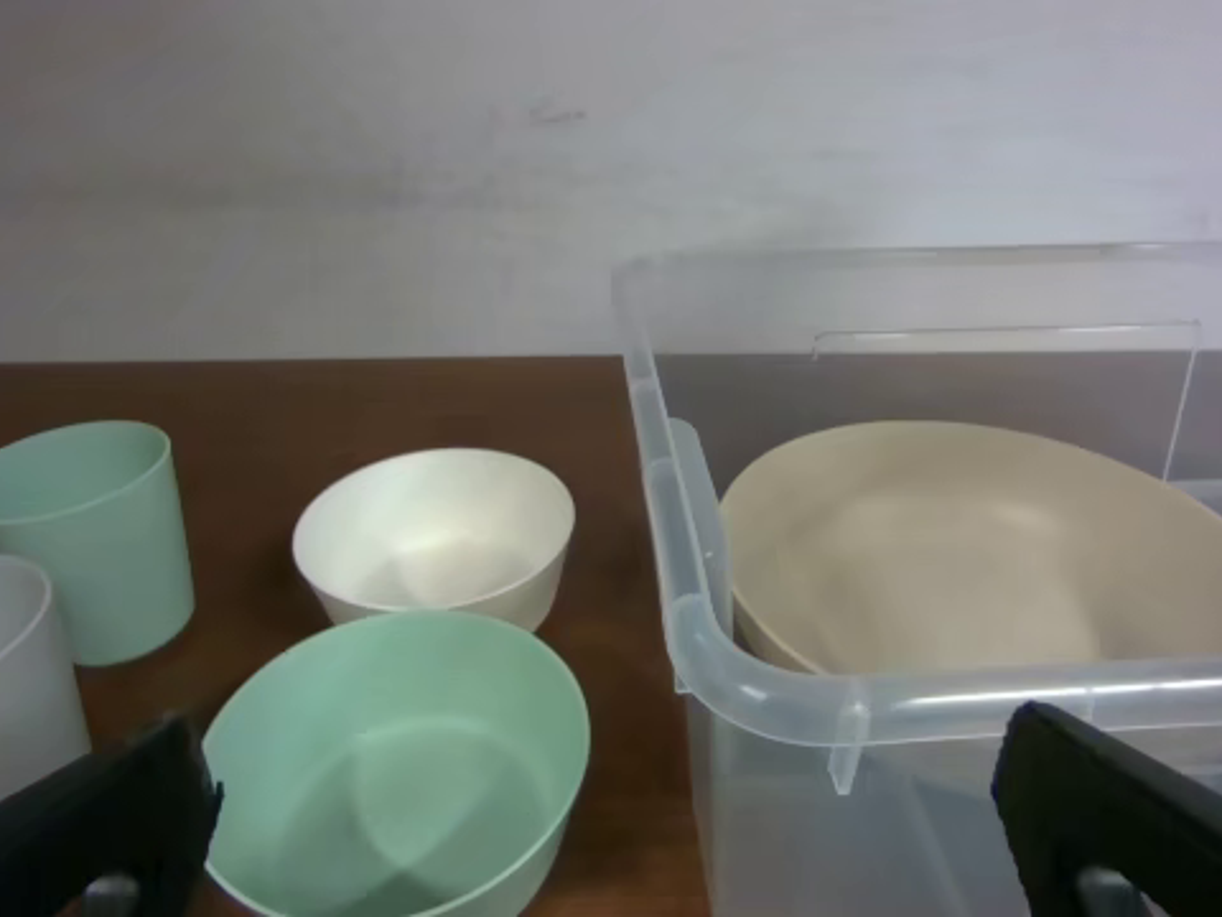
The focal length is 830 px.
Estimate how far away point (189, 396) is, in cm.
58.2
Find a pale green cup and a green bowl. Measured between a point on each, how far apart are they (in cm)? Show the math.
Pale green cup: at (82, 480), depth ≈ 35.4 cm
Green bowl: at (398, 742), depth ≈ 30.6 cm
Offset in the image plane ≈ 17.8 cm
Depth offset = 35.4 - 30.6 = 4.8 cm
Total distance = √(offset in the image plane² + depth offset²) = √(17.8² + 4.8²) = 18.4 cm
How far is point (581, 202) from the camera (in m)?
0.579
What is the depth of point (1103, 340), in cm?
40.3
